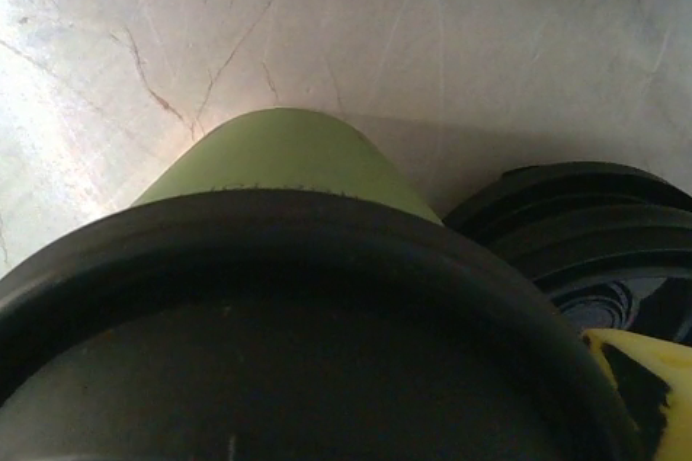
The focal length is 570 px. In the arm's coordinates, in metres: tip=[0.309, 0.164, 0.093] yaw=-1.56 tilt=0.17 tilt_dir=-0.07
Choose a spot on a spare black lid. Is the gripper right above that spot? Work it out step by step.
Spare black lid: at (625, 246)
Spot straight below the gripper: (281, 187)
Gap right in the image ≈ 0.072 m
Gap up in the image ≈ 0.005 m, after correcting for the viewing angle (in raw pixels, the point is below the landing spot)
Image right, in the arm's axes = (cos(yaw), sin(yaw)) = (cos(-1.56), sin(-1.56)) = (0.011, -1.000)
Image up, in the arm's axes = (-sin(yaw), cos(yaw)) = (1.000, 0.011)
Move = gap right * image right + gap up * image up = 0.072 * (0.011, -1.000) + 0.005 * (1.000, 0.011) = (0.006, -0.072) m
Goal = tip + move = (0.309, 0.164) + (0.006, -0.072) = (0.315, 0.092) m
Distance to move = sqrt(0.006^2 + (-0.072)^2) = 0.072 m
Lined up (within 0.02 m)? 0.072 >= 0.02, so no
